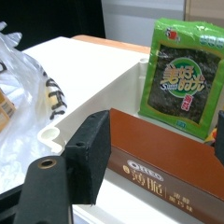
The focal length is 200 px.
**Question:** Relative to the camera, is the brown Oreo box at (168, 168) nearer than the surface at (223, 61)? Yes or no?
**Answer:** Yes

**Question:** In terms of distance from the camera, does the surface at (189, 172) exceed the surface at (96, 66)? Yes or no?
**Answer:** No

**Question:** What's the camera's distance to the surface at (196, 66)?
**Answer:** 233 millimetres

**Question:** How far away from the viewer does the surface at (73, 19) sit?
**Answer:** 1513 millimetres

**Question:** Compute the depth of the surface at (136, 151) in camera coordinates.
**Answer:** 193 millimetres

